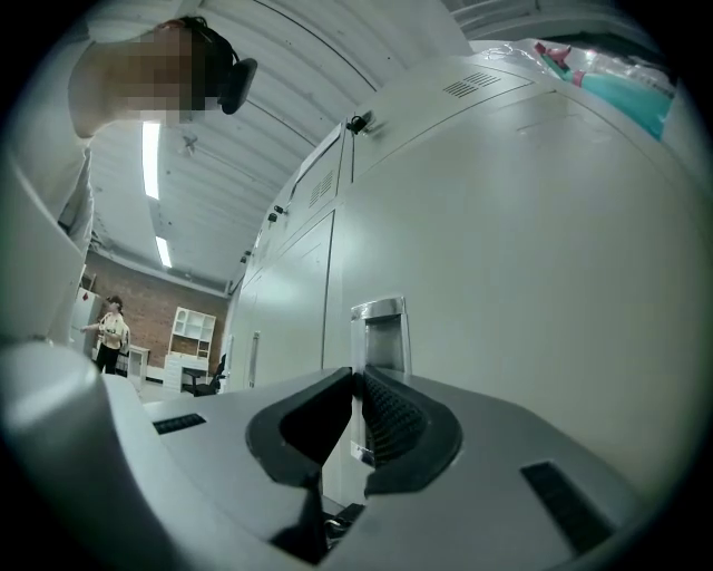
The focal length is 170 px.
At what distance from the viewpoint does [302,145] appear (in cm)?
129.0

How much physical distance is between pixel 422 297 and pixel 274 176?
82.85 inches

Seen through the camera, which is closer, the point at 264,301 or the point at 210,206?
the point at 264,301

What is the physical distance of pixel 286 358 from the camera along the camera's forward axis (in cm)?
18.7

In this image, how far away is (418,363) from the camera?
0.10 metres

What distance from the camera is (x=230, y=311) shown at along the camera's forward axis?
11.996ft

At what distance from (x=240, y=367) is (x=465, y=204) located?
506 mm

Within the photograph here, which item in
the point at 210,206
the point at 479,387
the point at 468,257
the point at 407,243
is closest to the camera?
the point at 479,387

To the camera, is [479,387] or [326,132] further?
[326,132]

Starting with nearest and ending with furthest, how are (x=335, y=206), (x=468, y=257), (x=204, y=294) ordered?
(x=468, y=257)
(x=335, y=206)
(x=204, y=294)

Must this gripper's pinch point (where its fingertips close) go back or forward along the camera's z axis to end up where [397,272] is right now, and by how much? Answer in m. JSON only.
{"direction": "forward", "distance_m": 0.021}

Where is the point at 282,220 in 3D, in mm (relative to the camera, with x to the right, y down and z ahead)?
(-202, -176, 421)

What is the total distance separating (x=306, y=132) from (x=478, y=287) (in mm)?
1821

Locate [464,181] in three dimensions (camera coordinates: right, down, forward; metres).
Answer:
(0.085, -0.083, 0.109)

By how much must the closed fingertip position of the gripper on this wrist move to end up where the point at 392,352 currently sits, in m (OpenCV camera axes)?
(0.032, -0.006, 0.004)

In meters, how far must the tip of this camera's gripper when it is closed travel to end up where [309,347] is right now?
0.07

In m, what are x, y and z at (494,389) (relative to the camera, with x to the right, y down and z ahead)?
(0.078, 0.060, 0.071)

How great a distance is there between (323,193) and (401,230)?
0.20 m

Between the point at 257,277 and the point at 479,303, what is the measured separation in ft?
1.57

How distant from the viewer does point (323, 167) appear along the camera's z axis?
1.077 ft

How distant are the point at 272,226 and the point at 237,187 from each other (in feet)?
6.09

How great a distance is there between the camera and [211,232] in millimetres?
2210

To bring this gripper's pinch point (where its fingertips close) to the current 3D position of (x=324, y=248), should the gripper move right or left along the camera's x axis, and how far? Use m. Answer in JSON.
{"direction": "left", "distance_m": 0.032}

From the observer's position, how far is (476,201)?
0.10m

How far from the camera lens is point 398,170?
0.15m

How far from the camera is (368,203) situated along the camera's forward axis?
163 millimetres

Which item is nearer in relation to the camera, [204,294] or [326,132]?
[326,132]
